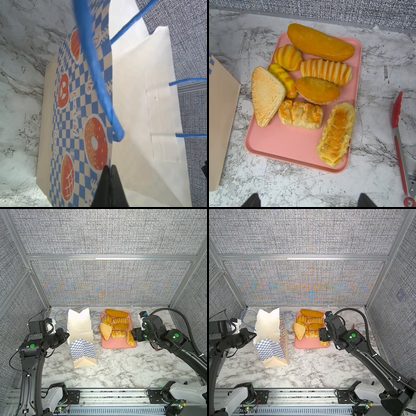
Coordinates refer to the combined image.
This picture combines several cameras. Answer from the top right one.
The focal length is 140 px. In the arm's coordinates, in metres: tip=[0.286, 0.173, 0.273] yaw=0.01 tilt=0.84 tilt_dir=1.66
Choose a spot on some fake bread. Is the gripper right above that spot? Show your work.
Fake bread: at (317, 90)
Where the gripper would land: (316, 185)
Gap right in the image ≈ 0.009 m
Gap up in the image ≈ 0.206 m
Image right, in the arm's axes = (cos(yaw), sin(yaw)) = (cos(0.01), sin(0.01)) = (1.000, 0.010)
Image up, in the arm's axes = (-sin(yaw), cos(yaw)) = (-0.010, 1.000)
Move = gap right × image right + gap up × image up = 0.009 × (1.000, 0.010) + 0.206 × (-0.010, 1.000) = (0.007, 0.206) m
Goal = tip + move = (0.286, 0.173) + (0.007, 0.206) = (0.293, 0.379) m
Length of the move = √(0.007² + 0.206²) = 0.206 m
Lined up (within 0.02 m)? 0.206 ≥ 0.02, so no
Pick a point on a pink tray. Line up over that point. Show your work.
Pink tray: at (288, 148)
Where the gripper would land: (316, 185)
Gap right in the image ≈ -0.071 m
Gap up in the image ≈ 0.084 m
Image right, in the arm's axes = (cos(yaw), sin(yaw)) = (cos(0.01), sin(0.01)) = (1.000, 0.010)
Image up, in the arm's axes = (-sin(yaw), cos(yaw)) = (-0.010, 1.000)
Move = gap right × image right + gap up × image up = -0.071 × (1.000, 0.010) + 0.084 × (-0.010, 1.000) = (-0.072, 0.083) m
Goal = tip + move = (0.286, 0.173) + (-0.072, 0.083) = (0.214, 0.256) m
Length of the move = √((-0.072)² + 0.083²) = 0.110 m
Lined up to begin with (within 0.02 m)? 0.110 ≥ 0.02, so no
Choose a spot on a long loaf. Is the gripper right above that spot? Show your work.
Long loaf: at (320, 43)
Where the gripper would land: (316, 185)
Gap right in the image ≈ 0.020 m
Gap up in the image ≈ 0.347 m
Image right, in the arm's axes = (cos(yaw), sin(yaw)) = (cos(0.01), sin(0.01)) = (1.000, 0.010)
Image up, in the arm's axes = (-sin(yaw), cos(yaw)) = (-0.010, 1.000)
Move = gap right × image right + gap up × image up = 0.020 × (1.000, 0.010) + 0.347 × (-0.010, 1.000) = (0.017, 0.347) m
Goal = tip + move = (0.286, 0.173) + (0.017, 0.347) = (0.303, 0.520) m
Length of the move = √(0.017² + 0.347²) = 0.347 m
Lined up (within 0.02 m)? 0.347 ≥ 0.02, so no
